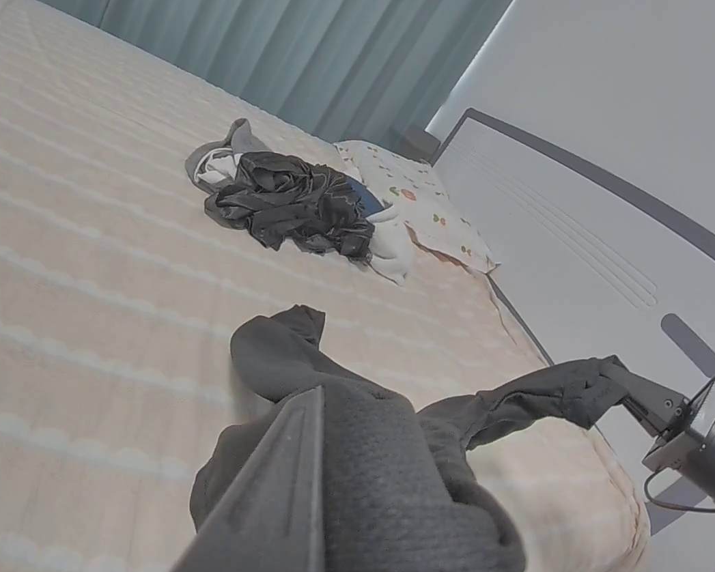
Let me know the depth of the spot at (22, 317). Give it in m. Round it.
The camera is separated from the spot at (22, 317) by 0.22 m.
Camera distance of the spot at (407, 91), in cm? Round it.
The distance between the lens and the spot at (407, 91) is 163 cm.
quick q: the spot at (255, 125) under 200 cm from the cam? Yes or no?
yes
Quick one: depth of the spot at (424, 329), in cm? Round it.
The spot at (424, 329) sits 62 cm from the camera.
